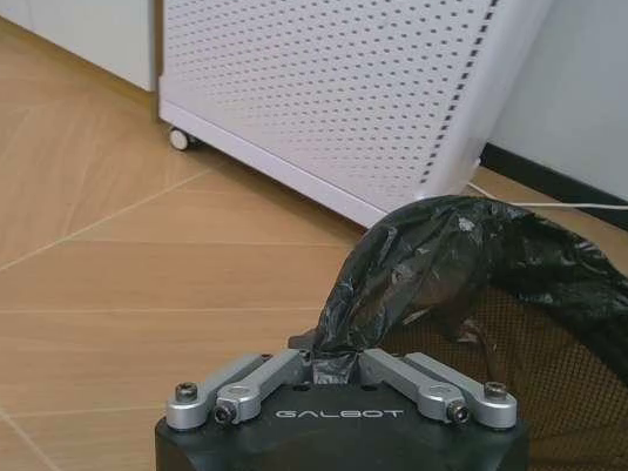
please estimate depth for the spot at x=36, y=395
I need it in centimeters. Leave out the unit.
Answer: 47.8
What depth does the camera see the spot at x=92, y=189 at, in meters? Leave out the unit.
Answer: 0.769
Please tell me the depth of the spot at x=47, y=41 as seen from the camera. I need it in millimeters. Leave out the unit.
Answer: 1159
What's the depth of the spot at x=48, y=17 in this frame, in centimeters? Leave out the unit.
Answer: 100.4
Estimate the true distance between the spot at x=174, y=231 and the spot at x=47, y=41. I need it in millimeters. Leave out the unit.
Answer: 799
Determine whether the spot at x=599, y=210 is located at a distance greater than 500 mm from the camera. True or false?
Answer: true
